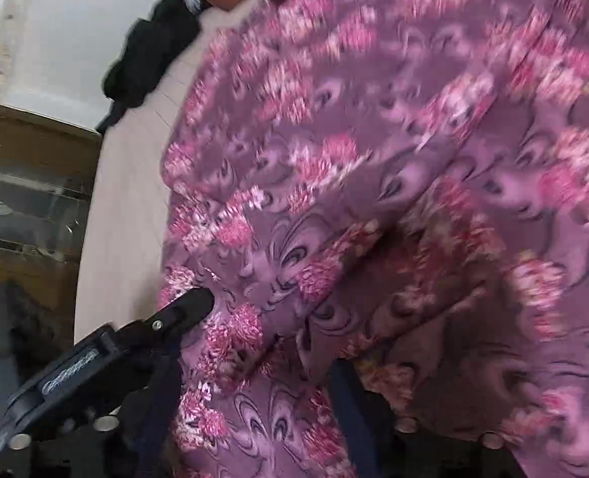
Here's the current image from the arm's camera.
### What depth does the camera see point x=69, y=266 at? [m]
roughly 0.989 metres

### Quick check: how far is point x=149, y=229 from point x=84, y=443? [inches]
roughly 13.6 inches

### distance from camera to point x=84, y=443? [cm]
roughly 5.3 centimetres

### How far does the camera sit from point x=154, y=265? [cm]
roughly 33.5 centimetres

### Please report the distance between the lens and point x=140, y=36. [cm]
roughly 45.6 centimetres

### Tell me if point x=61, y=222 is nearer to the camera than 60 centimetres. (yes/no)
no

